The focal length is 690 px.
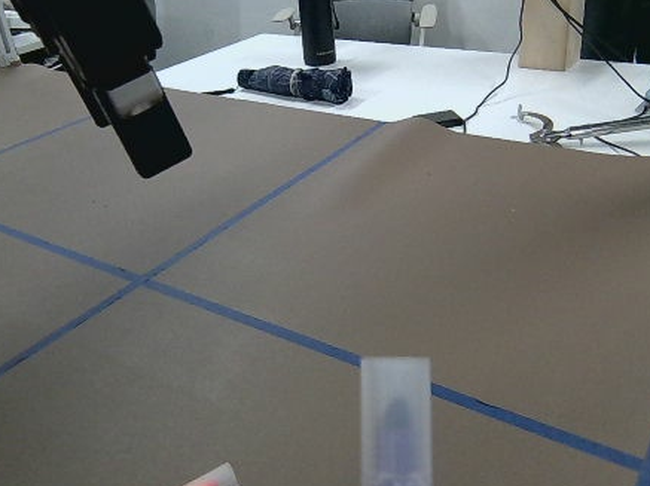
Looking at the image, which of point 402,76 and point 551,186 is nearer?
point 551,186

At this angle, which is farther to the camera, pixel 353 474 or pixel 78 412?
pixel 78 412

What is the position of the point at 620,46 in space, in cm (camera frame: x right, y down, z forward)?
(63.9, -42.4, 146.3)

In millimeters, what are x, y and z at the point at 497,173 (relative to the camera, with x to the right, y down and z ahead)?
(176, -71, 696)

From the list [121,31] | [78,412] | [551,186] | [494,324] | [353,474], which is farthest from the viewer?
[551,186]

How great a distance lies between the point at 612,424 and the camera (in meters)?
0.395

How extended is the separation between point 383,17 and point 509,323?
2226 mm

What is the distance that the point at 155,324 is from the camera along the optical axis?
20.57 inches

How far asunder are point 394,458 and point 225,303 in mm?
405

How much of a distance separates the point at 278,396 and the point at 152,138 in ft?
0.777

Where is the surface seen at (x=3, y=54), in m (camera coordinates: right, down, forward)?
(-0.575, -0.339, 1.232)

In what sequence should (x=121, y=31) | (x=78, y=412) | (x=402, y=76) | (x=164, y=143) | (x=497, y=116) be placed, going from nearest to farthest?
1. (x=121, y=31)
2. (x=164, y=143)
3. (x=78, y=412)
4. (x=497, y=116)
5. (x=402, y=76)

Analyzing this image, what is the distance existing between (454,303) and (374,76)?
0.926 meters

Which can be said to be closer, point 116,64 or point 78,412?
point 116,64

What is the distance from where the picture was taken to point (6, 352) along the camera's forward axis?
51.0cm

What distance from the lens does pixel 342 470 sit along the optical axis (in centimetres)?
38.5

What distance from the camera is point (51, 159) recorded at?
2.762 feet

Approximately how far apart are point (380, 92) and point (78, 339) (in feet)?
2.888

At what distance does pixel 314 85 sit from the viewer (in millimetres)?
1245

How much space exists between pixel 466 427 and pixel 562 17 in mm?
1037

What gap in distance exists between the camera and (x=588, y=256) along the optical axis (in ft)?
1.802

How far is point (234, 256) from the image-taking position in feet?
1.975

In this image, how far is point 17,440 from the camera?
1.411 feet
